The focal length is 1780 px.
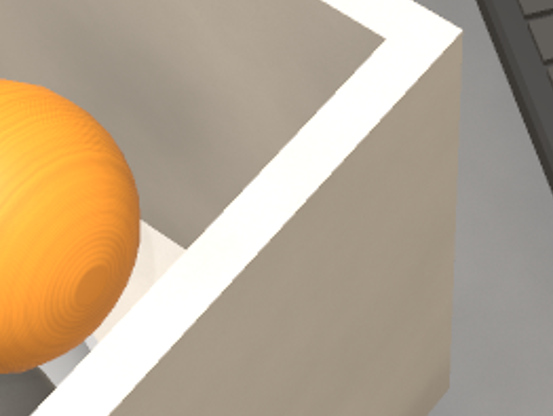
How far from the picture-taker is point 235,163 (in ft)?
1.559

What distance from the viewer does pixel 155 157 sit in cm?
50.9

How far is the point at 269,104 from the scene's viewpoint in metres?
0.436

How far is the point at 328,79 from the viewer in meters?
0.406

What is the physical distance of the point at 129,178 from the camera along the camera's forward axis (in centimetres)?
46.5
